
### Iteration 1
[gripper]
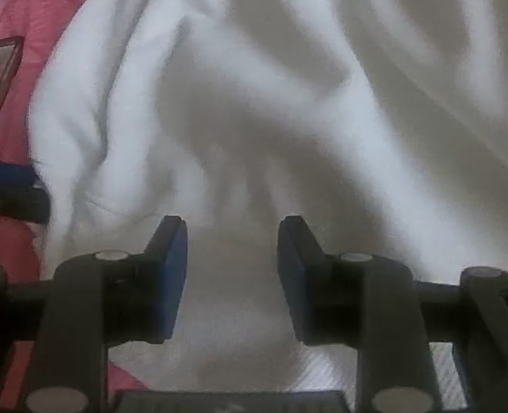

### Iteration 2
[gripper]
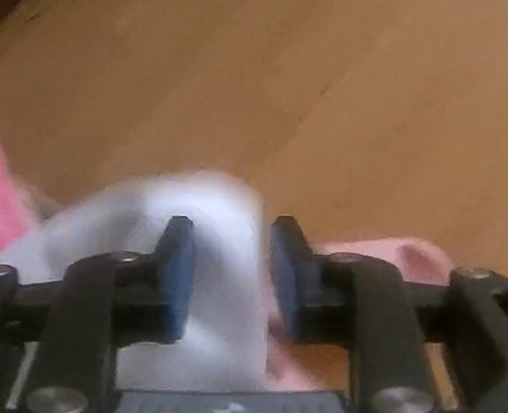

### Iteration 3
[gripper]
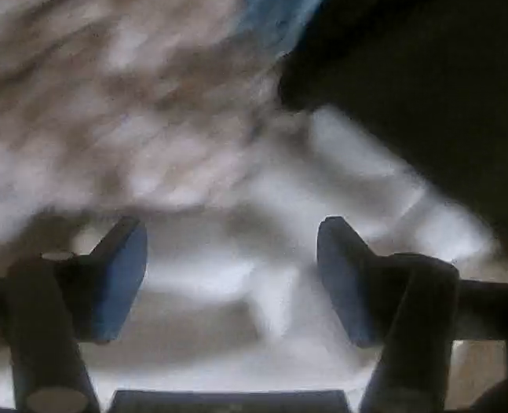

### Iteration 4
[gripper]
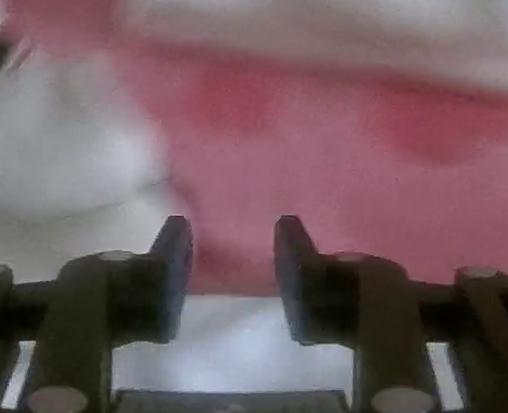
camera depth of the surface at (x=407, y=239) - 24.6 centimeters
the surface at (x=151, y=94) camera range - 27.8 centimeters
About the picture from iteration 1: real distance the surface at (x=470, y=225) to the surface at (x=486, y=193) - 1.3 centimeters
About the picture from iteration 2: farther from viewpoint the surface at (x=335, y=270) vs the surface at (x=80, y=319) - the surface at (x=335, y=270)
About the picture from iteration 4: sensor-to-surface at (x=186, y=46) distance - 27.5 centimeters
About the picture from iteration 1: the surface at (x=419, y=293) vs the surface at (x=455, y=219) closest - the surface at (x=419, y=293)
